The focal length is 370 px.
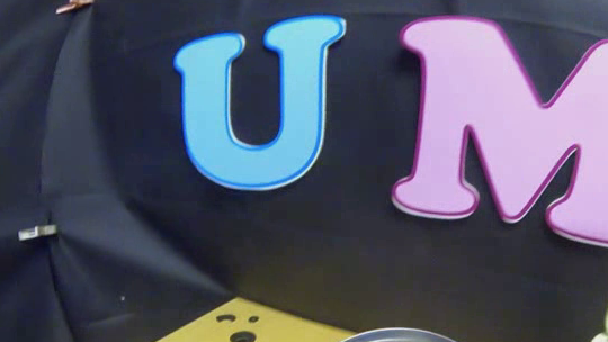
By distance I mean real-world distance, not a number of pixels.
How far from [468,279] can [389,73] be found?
35.3cm

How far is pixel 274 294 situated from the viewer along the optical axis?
73.8 cm

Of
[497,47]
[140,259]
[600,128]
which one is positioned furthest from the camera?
[140,259]

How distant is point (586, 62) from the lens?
31.6 centimetres

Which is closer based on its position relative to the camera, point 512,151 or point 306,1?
point 512,151

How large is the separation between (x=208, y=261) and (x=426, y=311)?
501 millimetres

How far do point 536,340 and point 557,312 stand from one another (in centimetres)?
8.2

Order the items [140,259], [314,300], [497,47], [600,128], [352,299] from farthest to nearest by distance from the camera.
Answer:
[140,259], [314,300], [352,299], [497,47], [600,128]

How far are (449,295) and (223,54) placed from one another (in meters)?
0.573

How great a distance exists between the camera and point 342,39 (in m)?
0.485

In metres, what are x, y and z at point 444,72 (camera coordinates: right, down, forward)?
(0.163, -0.149, 0.418)

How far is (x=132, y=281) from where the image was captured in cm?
82.9

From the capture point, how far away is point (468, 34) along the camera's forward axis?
39.1 centimetres

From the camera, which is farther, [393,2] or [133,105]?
[133,105]

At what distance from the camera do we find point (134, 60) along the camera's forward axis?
67.3 centimetres

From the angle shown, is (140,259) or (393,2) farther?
(140,259)

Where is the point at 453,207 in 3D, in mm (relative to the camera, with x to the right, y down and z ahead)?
(195, 50, 445)

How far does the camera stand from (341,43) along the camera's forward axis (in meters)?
0.487

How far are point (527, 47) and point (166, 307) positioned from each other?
0.981 meters

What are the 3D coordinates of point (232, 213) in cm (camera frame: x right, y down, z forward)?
(-13.5, 8.4, 67.1)

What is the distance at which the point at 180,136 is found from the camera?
2.111 ft

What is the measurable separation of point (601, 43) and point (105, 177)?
0.902 meters

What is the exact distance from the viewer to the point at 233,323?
2.408ft
